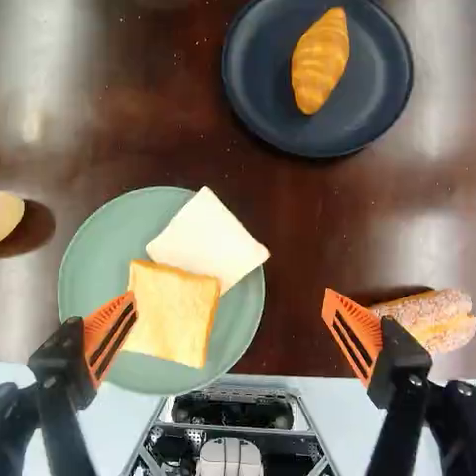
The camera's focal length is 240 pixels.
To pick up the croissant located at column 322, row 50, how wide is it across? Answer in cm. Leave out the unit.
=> 6.9
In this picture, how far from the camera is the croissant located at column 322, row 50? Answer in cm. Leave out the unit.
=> 28.2
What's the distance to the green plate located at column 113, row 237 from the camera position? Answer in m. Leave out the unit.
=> 0.315
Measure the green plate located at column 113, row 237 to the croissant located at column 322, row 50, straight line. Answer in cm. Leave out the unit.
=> 35.2
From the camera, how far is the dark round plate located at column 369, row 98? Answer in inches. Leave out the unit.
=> 12.6
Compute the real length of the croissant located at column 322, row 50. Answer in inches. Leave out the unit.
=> 4.6
